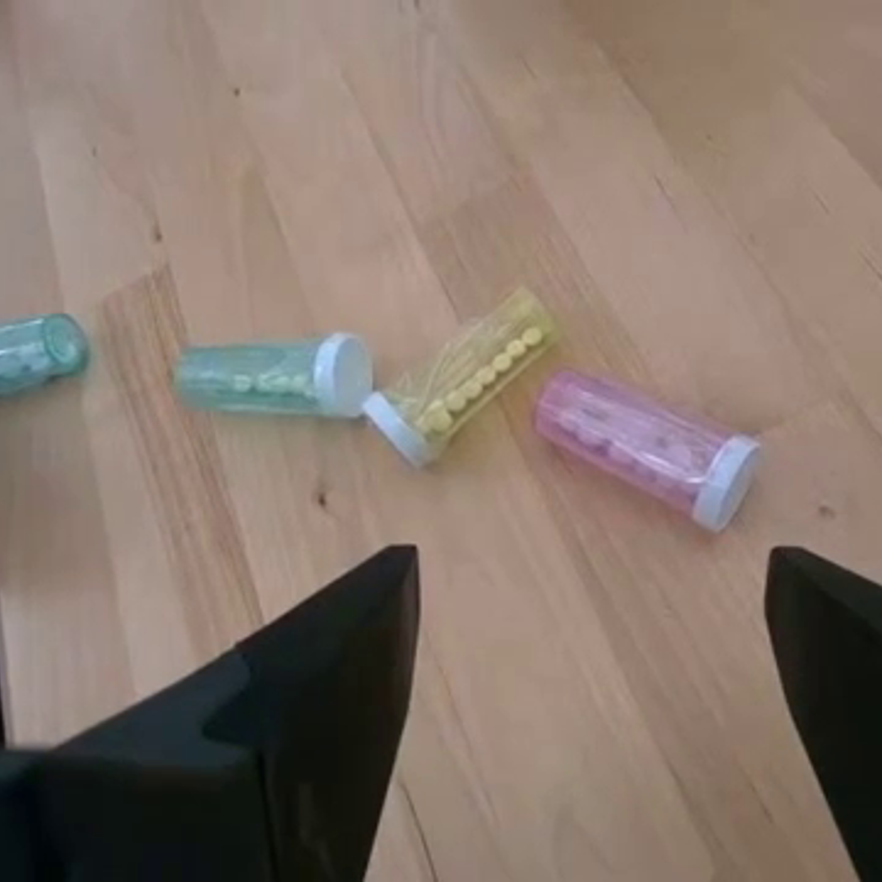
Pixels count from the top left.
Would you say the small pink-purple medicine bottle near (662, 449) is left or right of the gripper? Right.
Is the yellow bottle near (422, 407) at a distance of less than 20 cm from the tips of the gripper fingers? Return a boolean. True
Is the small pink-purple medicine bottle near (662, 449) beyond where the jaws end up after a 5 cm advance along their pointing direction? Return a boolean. True
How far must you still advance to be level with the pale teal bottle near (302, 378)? Approx. 14.5 cm.
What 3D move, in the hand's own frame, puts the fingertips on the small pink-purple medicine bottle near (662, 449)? Right: 2.5 cm; down: 2.3 cm; forward: 10.9 cm.
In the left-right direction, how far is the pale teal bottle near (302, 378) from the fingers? Left: 8.3 cm.
